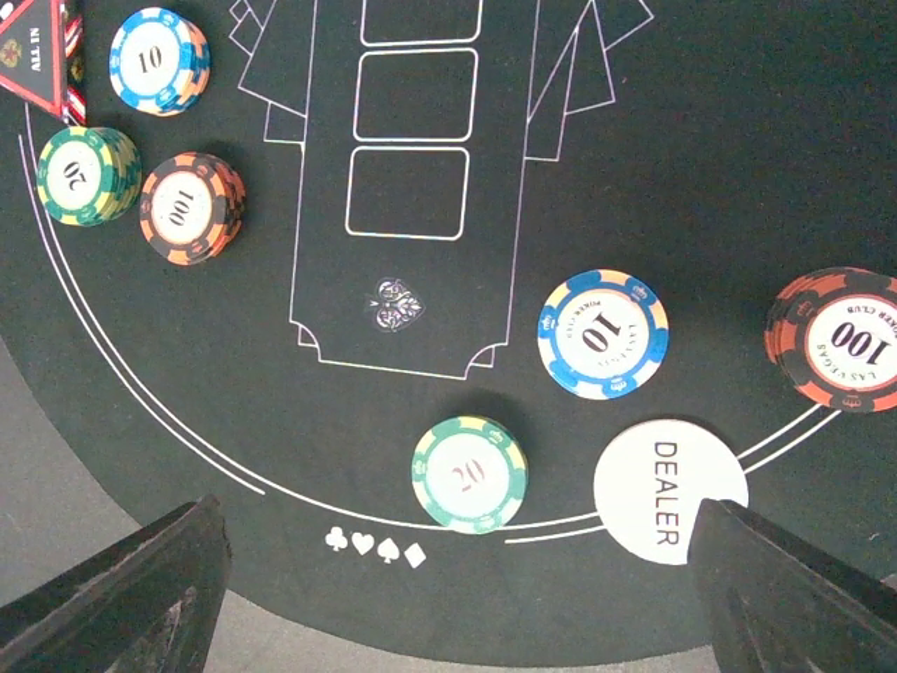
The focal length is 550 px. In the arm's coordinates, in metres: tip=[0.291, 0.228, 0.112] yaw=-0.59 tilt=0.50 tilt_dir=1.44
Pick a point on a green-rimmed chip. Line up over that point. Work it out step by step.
Green-rimmed chip: at (468, 466)
Where the gripper would land: (525, 431)
Error right in the picture ≈ -0.017 m
Error up in the picture ≈ -0.010 m
Picture right, in the arm's axes = (cos(yaw), sin(yaw)) = (cos(-0.59), sin(-0.59)) = (0.831, -0.556)
Picture up, in the arm's axes = (-sin(yaw), cos(yaw)) = (0.556, 0.831)
Move = error right × picture right + error up × picture up = -0.017 × (0.831, -0.556) + (-0.010) × (0.556, 0.831) = (-0.020, 0.001) m
Target = tip + move = (0.291, 0.228) + (-0.020, 0.001) = (0.271, 0.229) m
Length of the move = √((-0.020)² + 0.001²) = 0.02002 m
Lined up before moving (within 0.02 m)? 0.02002 ≥ 0.02, so no
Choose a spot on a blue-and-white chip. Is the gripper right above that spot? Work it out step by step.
Blue-and-white chip: at (603, 321)
Where the gripper would land: (525, 431)
Error right in the picture ≈ 0.026 m
Error up in the picture ≈ 0.038 m
Picture right, in the arm's axes = (cos(yaw), sin(yaw)) = (cos(-0.59), sin(-0.59)) = (0.831, -0.556)
Picture up, in the arm's axes = (-sin(yaw), cos(yaw)) = (0.556, 0.831)
Move = error right × picture right + error up × picture up = 0.026 × (0.831, -0.556) + 0.038 × (0.556, 0.831) = (0.043, 0.017) m
Target = tip + move = (0.291, 0.228) + (0.043, 0.017) = (0.334, 0.245) m
Length of the move = √(0.043² + 0.017²) = 0.046 m
Lined up (within 0.02 m)? 0.046 ≥ 0.02, so no
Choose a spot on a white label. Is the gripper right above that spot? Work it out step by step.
White label: at (659, 468)
Where the gripper would land: (525, 431)
Error right in the picture ≈ 0.044 m
Error up in the picture ≈ -0.010 m
Picture right, in the arm's axes = (cos(yaw), sin(yaw)) = (cos(-0.59), sin(-0.59)) = (0.831, -0.556)
Picture up, in the arm's axes = (-sin(yaw), cos(yaw)) = (0.556, 0.831)
Move = error right × picture right + error up × picture up = 0.044 × (0.831, -0.556) + (-0.010) × (0.556, 0.831) = (0.031, -0.033) m
Target = tip + move = (0.291, 0.228) + (0.031, -0.033) = (0.322, 0.195) m
Length of the move = √(0.031² + (-0.033)²) = 0.045 m
Lined up (within 0.02 m)? 0.045 ≥ 0.02, so no
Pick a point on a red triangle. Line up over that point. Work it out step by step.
Red triangle: at (35, 77)
Where the gripper would land: (525, 431)
Error right in the picture ≈ -0.207 m
Error up in the picture ≈ 0.146 m
Picture right, in the arm's axes = (cos(yaw), sin(yaw)) = (cos(-0.59), sin(-0.59)) = (0.831, -0.556)
Picture up, in the arm's axes = (-sin(yaw), cos(yaw)) = (0.556, 0.831)
Move = error right × picture right + error up × picture up = -0.207 × (0.831, -0.556) + 0.146 × (0.556, 0.831) = (-0.091, 0.236) m
Target = tip + move = (0.291, 0.228) + (-0.091, 0.236) = (0.200, 0.464) m
Length of the move = √((-0.091)² + 0.236²) = 0.253 m
Lined up before moving (within 0.02 m)? 0.253 ≥ 0.02, so no
